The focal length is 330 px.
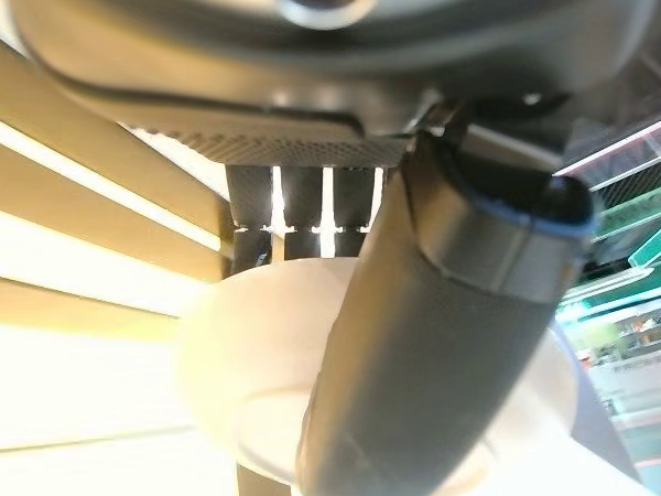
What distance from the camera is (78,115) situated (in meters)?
0.164

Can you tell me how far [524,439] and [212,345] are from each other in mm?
150

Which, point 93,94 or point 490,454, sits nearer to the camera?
point 93,94

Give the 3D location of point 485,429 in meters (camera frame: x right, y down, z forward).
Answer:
(0.039, 0.046, 0.083)

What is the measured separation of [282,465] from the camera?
14.0cm

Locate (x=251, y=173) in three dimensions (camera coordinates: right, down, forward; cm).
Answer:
(-2.8, -2.6, 11.9)

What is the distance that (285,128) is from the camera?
6.7cm

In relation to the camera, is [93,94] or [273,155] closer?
[93,94]

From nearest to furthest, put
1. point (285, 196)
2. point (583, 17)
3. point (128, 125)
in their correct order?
point (583, 17) < point (128, 125) < point (285, 196)

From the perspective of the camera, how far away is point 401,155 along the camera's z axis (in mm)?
75

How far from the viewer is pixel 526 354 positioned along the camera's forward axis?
0.230 ft

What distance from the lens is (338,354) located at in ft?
0.265

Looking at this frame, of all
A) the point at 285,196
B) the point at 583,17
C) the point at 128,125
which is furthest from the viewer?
the point at 285,196

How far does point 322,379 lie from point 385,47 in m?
0.077

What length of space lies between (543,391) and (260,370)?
131 mm

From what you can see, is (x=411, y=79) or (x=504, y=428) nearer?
(x=411, y=79)

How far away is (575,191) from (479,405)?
0.050m

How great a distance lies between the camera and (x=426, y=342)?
6.6 centimetres

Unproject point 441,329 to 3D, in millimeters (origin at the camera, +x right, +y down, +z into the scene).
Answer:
(21, 16, 64)

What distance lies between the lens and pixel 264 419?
131 millimetres

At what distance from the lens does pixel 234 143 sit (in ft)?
0.244
